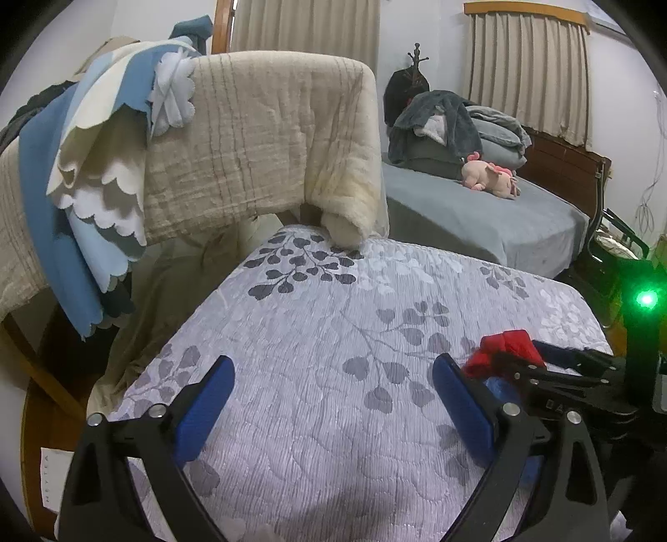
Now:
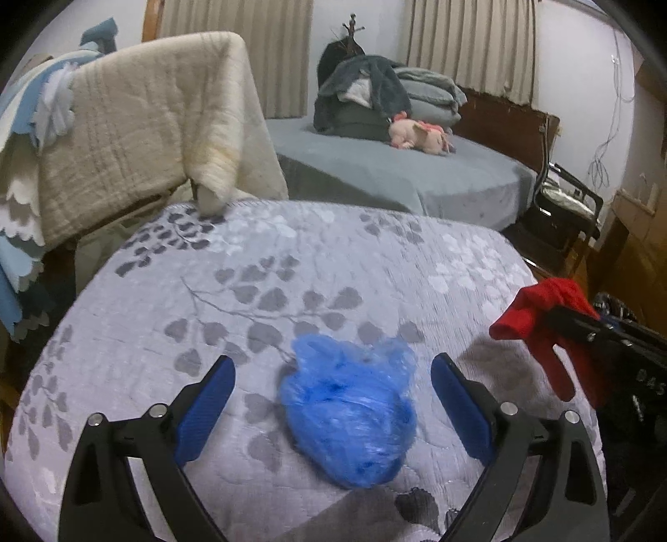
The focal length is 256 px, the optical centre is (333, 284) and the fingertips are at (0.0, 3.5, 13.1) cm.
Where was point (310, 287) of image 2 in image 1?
[463, 334]
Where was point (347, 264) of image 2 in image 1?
[483, 314]
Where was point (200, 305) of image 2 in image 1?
[373, 344]
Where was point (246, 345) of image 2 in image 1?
[428, 383]
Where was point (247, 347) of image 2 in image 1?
[429, 386]
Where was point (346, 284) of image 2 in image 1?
[485, 333]
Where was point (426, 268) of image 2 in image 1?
[535, 321]
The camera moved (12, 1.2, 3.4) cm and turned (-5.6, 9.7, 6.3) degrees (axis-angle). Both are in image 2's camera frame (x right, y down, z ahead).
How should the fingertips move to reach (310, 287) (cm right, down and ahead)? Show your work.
Match in image 1: (463, 334)
Lens distortion: too large to triangulate
Depth ≈ 23.3 cm
Right of the camera = (x - centre x) * depth / focal length = (310 - 333) * 23.3 / 256 = -2.1 cm
Down from the camera = (y - centre y) * depth / focal length = (287 - 284) * 23.3 / 256 = 0.3 cm
From the fingertips = (right, down, depth) - fingertips = (-2.1, 0.3, 23.3) - (0.0, 3.5, 13.1) = (-2.1, -3.2, 10.2) cm
Between the fingers? no
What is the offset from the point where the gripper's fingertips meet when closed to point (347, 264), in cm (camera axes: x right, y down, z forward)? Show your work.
Match in image 1: (483, 314)
Lens distortion: too large to triangulate
Depth ≈ 26.3 cm
Right of the camera = (x - centre x) * depth / focal length = (347 - 333) * 26.3 / 256 = 1.4 cm
Down from the camera = (y - centre y) * depth / focal length = (264 - 284) * 26.3 / 256 = -2.1 cm
From the fingertips = (right, down, depth) - fingertips = (1.4, -2.1, 26.3) - (0.0, 3.5, 13.1) = (1.4, -5.6, 13.2) cm
Between the fingers? no
